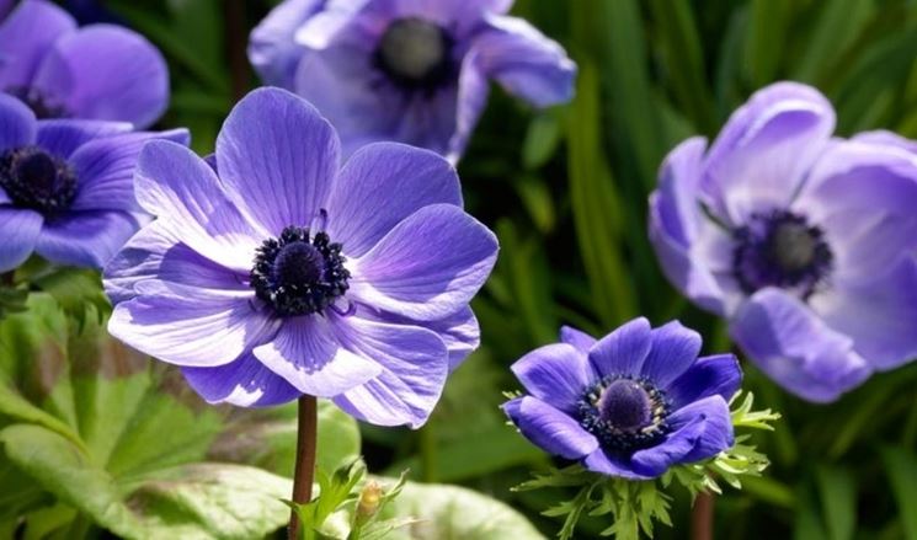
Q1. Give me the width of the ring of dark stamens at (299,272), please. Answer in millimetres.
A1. 16 mm

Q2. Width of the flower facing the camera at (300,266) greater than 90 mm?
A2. No

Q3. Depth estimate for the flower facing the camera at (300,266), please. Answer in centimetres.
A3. 39 cm

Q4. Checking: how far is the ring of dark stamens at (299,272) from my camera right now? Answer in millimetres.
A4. 394 mm

